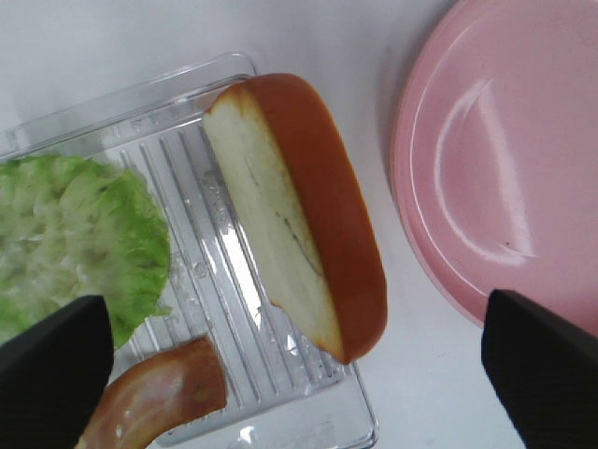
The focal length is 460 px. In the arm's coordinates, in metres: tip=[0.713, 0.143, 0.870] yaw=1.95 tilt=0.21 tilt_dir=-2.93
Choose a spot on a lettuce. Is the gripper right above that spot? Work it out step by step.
Lettuce: at (84, 231)
Where the gripper would land: (291, 278)
Offset right in the image ≈ -0.103 m
Offset up in the image ≈ -0.002 m
Image right, in the arm's axes = (cos(yaw), sin(yaw)) = (cos(1.95), sin(1.95)) = (-0.370, 0.929)
Image up, in the arm's axes = (-sin(yaw), cos(yaw)) = (-0.929, -0.370)
Move = offset right × image right + offset up × image up = -0.103 × (-0.370, 0.929) + (-0.002) × (-0.929, -0.370) = (0.040, -0.095) m
New position = tip + move = (0.713, 0.143) + (0.040, -0.095) = (0.753, 0.048) m
Distance to move = √(0.040² + (-0.095)²) = 0.103 m
Lined up (within 0.02 m)? 0.103 ≥ 0.02, so no
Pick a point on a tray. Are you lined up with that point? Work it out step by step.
Tray: at (293, 398)
Where the gripper would land: (291, 278)
Offset right in the image ≈ 0.006 m
Offset up in the image ≈ -0.106 m
Image right, in the arm's axes = (cos(yaw), sin(yaw)) = (cos(1.95), sin(1.95)) = (-0.370, 0.929)
Image up, in the arm's axes = (-sin(yaw), cos(yaw)) = (-0.929, -0.370)
Move = offset right × image right + offset up × image up = 0.006 × (-0.370, 0.929) + (-0.106) × (-0.929, -0.370) = (0.096, 0.045) m
New position = tip + move = (0.713, 0.143) + (0.096, 0.045) = (0.809, 0.188) m
Distance to move = √(0.096² + 0.045²) = 0.106 m
Lined up (within 0.02 m)? 0.106 ≥ 0.02, so no
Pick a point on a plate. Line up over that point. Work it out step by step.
Plate: at (495, 149)
Where the gripper would land: (291, 278)
Offset right in the image ≈ 0.116 m
Offset up in the image ≈ 0.042 m
Image right, in the arm's axes = (cos(yaw), sin(yaw)) = (cos(1.95), sin(1.95)) = (-0.370, 0.929)
Image up, in the arm's axes = (-sin(yaw), cos(yaw)) = (-0.929, -0.370)
Move = offset right × image right + offset up × image up = 0.116 × (-0.370, 0.929) + 0.042 × (-0.929, -0.370) = (-0.082, 0.092) m
New position = tip + move = (0.713, 0.143) + (-0.082, 0.092) = (0.631, 0.235) m
Distance to move = √((-0.082)² + 0.092²) = 0.123 m
Lined up before moving (within 0.02 m)? 0.123 ≥ 0.02, so no
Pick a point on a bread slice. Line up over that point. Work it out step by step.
Bread slice: at (271, 130)
Where the gripper would land: (291, 278)
Offset right in the image ≈ -0.008 m
Offset up in the image ≈ 0.050 m
Image right, in the arm's axes = (cos(yaw), sin(yaw)) = (cos(1.95), sin(1.95)) = (-0.370, 0.929)
Image up, in the arm's axes = (-sin(yaw), cos(yaw)) = (-0.929, -0.370)
Move = offset right × image right + offset up × image up = -0.008 × (-0.370, 0.929) + 0.050 × (-0.929, -0.370) = (-0.043, -0.026) m
New position = tip + move = (0.713, 0.143) + (-0.043, -0.026) = (0.670, 0.117) m
Distance to move = √((-0.043)² + (-0.026)²) = 0.050 m
Lined up before moving (within 0.02 m)? 0.050 ≥ 0.02, so no
